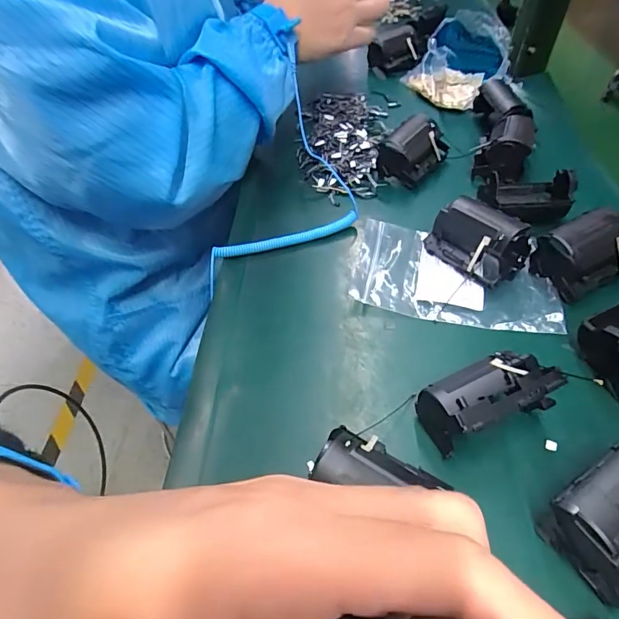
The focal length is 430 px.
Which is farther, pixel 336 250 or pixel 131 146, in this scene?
pixel 336 250

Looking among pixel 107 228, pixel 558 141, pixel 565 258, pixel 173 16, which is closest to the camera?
pixel 565 258

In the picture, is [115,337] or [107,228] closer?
[107,228]

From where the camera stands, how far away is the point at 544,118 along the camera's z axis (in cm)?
51.9

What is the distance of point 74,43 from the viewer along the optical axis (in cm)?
26.9

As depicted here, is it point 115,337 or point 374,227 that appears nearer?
point 374,227

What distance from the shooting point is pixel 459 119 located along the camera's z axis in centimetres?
53.0

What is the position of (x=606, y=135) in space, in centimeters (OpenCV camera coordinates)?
(39.4, -23.1, 56.4)

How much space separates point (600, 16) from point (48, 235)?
1.349 meters

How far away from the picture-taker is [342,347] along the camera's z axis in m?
0.305

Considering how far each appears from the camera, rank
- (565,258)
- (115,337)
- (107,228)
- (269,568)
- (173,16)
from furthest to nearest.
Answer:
(115,337), (107,228), (173,16), (565,258), (269,568)

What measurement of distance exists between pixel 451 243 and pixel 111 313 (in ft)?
1.168

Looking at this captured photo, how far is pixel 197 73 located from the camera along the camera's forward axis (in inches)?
14.90

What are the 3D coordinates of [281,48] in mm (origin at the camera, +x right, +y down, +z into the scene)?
(-26, -247, 415)

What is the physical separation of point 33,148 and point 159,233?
0.137 metres

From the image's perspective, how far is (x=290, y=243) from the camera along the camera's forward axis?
1.236 feet

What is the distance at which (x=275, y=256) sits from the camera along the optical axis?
371 mm

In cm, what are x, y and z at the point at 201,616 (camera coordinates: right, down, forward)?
(-2.1, 6.0, 8.2)

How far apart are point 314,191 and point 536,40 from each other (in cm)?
36.1

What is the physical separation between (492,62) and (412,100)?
0.112 m

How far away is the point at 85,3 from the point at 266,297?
22.1 centimetres

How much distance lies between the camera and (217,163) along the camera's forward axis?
0.388 meters

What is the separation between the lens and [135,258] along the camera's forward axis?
0.438 metres
